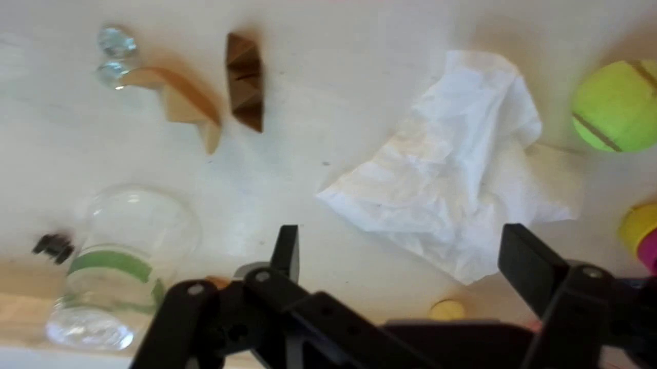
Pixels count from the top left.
Query: In this image, which is closer: the spot at pixel (481, 38) or the spot at pixel (342, 310)? Tell me briefly.
Result: The spot at pixel (342, 310).
Query: Is the camera closer to the spot at pixel (250, 228) than to the spot at pixel (453, 354)?
Result: no
Query: What depth does the camera see the spot at pixel (562, 214) at? Tell me briefly.
Result: Around 0.341 m.
